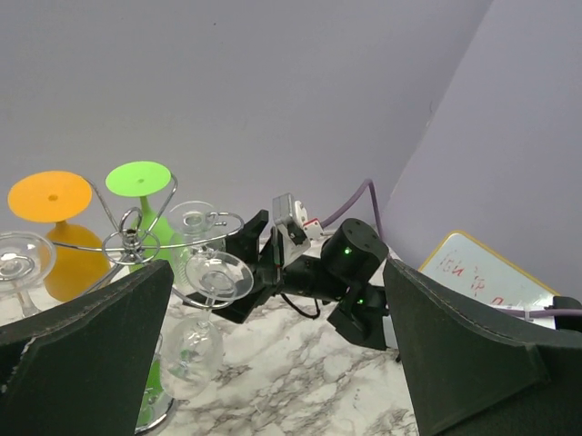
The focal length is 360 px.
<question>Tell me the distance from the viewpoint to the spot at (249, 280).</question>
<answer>384 millimetres</answer>
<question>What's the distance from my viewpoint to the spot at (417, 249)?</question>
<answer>1049 millimetres</answer>
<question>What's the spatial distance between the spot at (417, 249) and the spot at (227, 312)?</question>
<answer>750 millimetres</answer>
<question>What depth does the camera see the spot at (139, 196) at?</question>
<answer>416 millimetres</answer>
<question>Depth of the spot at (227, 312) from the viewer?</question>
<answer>448 millimetres</answer>
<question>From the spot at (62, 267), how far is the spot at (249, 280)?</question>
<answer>223 millimetres</answer>
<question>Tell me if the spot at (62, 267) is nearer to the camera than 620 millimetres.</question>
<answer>yes</answer>
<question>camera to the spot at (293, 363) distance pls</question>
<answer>682 millimetres</answer>
